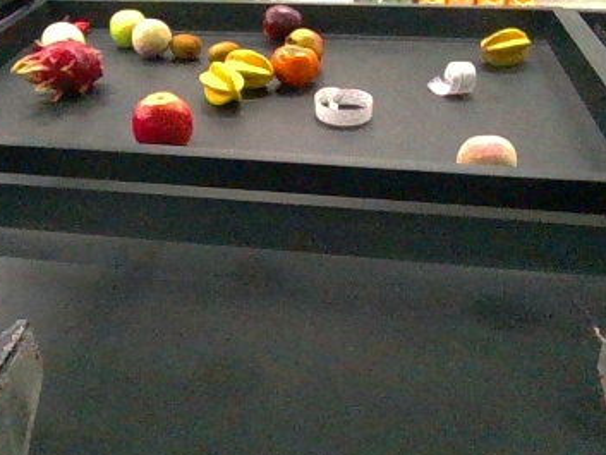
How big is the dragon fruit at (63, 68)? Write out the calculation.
Real span ≈ 11.9 cm
Endpoints: (38, 48), (90, 89)
Apparent span = sqrt((90 - 38)^2 + (89 - 48)^2) = 66 px
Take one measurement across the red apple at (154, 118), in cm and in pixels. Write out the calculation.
Real span ≈ 9.3 cm
Endpoints: (133, 118), (193, 118)
Apparent span = 193 - 133 = 60 px
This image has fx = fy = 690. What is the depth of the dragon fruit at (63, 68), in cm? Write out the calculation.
Distance = focal length * real span / apparent span = 690 * 11.9 / 66 = 124.4 cm
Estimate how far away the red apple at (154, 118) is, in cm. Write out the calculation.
Distance = focal length * real span / apparent span = 690 * 9.3 / 60 = 107.0 cm
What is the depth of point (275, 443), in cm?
60.4
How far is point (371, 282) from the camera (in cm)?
79.1
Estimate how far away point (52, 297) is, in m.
0.783
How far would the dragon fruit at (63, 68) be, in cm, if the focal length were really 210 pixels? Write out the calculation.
Distance = focal length * real span / apparent span = 210 * 11.9 / 66 = 37.9 cm
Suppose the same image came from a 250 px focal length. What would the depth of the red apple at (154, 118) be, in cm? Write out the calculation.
Distance = focal length * real span / apparent span = 250 * 9.3 / 60 = 38.8 cm
